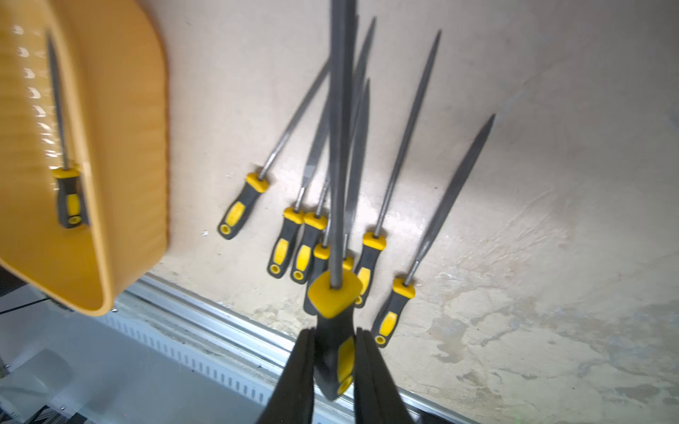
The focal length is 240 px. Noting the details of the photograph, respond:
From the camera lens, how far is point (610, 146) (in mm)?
121

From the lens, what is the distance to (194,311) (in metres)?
0.277

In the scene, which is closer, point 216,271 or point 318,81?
point 318,81

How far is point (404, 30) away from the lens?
126mm

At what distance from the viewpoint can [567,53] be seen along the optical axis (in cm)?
11.3

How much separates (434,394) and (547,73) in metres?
0.245

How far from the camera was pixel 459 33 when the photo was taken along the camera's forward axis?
120 millimetres

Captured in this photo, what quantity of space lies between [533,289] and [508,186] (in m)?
0.072

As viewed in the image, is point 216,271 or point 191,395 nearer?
point 216,271

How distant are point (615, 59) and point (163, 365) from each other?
516 millimetres

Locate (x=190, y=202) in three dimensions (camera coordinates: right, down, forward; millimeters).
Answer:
(-130, -6, 214)

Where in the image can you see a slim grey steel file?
[332, 295]

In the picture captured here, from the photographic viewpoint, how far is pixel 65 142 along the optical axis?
0.220m

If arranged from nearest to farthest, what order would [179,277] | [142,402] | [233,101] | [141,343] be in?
1. [233,101]
2. [179,277]
3. [141,343]
4. [142,402]

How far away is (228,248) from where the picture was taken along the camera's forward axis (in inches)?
8.78

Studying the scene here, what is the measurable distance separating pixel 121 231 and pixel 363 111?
0.631 feet

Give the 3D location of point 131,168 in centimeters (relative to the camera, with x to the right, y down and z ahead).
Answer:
(-14.6, -2.8, 17.0)

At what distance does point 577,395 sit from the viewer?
18.1cm
